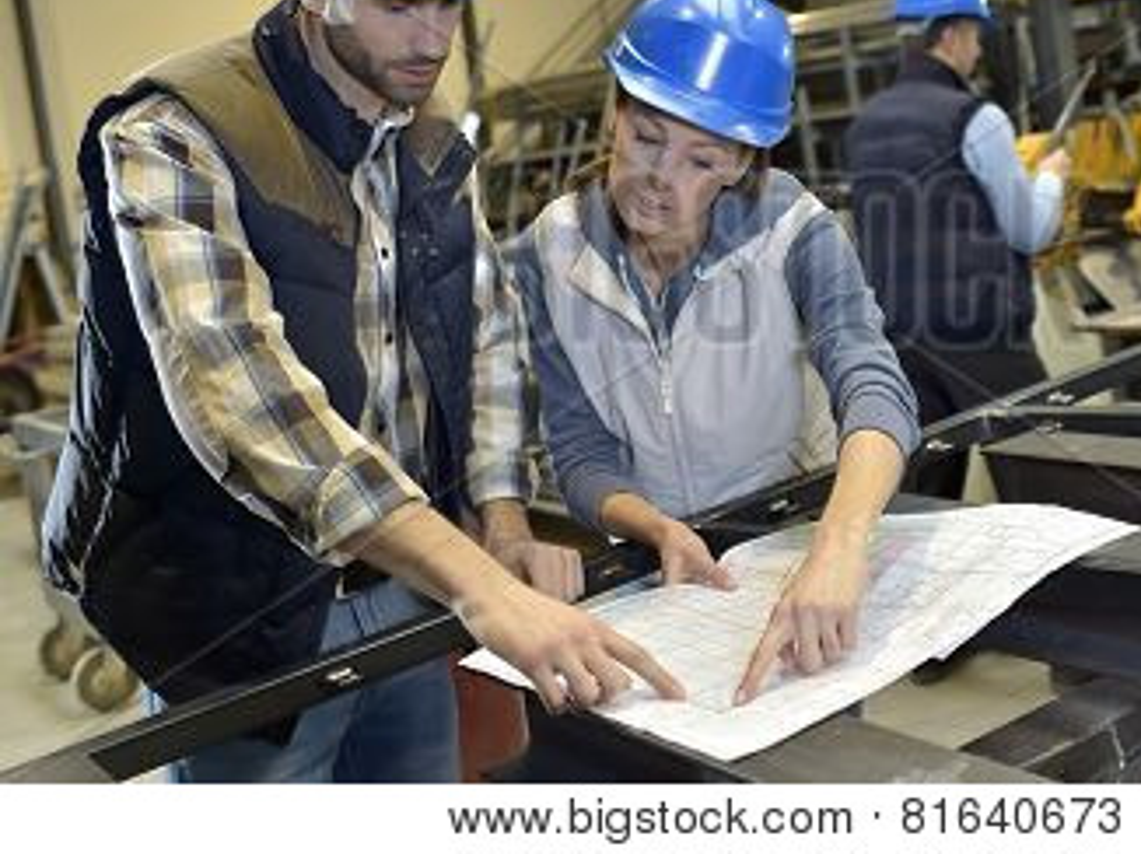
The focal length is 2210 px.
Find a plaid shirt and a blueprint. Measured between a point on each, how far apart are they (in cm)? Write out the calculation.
Plaid shirt: pixel (264, 369), depth ≈ 231.4 cm
Blueprint: pixel (894, 617), depth ≈ 241.1 cm
Offset in the image plane ≈ 71.9 cm
Depth offset = 241.1 - 231.4 = 9.7 cm
Distance = sqrt(offset in the image plane^2 + depth offset^2) = sqrt(71.9^2 + 9.7^2) = 72.6 cm
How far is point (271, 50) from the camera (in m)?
2.529
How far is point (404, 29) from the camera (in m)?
2.495
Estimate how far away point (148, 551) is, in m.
2.518
